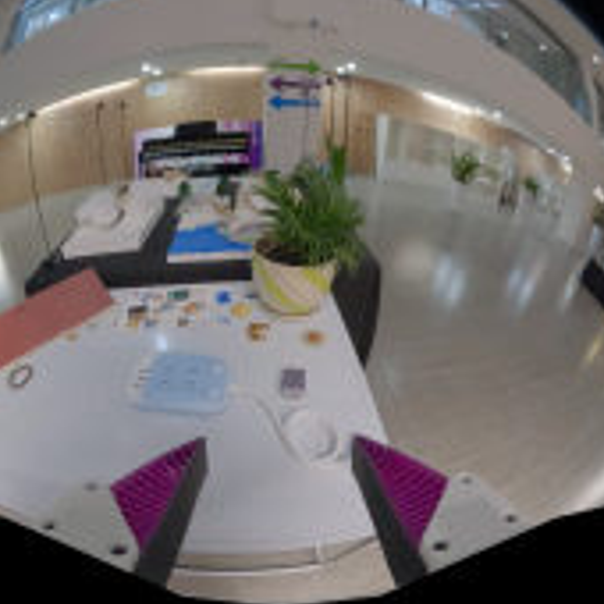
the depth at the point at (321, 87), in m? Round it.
about 3.03 m

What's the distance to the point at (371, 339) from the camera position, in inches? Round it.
about 46 in

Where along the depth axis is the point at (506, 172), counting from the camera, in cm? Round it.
about 560 cm

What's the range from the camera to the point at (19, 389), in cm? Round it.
about 42 cm

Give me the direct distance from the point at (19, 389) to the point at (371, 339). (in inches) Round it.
about 45 in

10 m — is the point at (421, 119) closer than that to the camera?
yep

